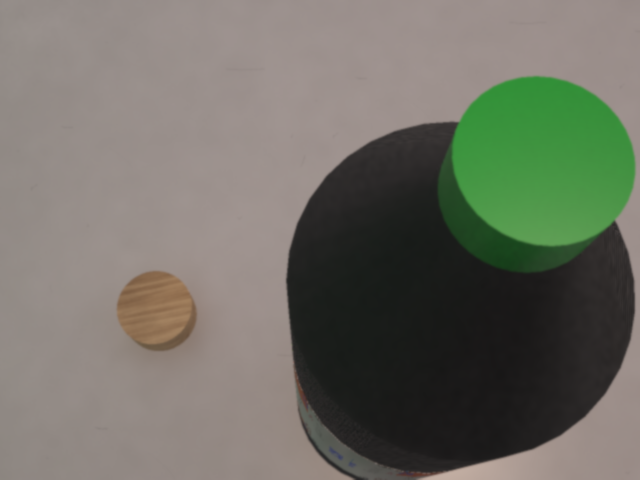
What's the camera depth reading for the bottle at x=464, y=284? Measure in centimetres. 16.0 centimeters.
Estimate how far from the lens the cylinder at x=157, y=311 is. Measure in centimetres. 42.5 centimeters.
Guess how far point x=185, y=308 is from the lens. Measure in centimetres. 42.6 centimeters.
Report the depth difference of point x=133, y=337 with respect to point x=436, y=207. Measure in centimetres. 26.7 centimeters.
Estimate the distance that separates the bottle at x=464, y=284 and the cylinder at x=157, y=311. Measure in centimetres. 28.9 centimeters.
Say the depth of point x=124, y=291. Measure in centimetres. 42.8 centimeters.
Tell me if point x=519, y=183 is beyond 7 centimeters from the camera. Yep.
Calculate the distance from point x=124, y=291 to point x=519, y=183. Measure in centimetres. 32.2 centimeters.
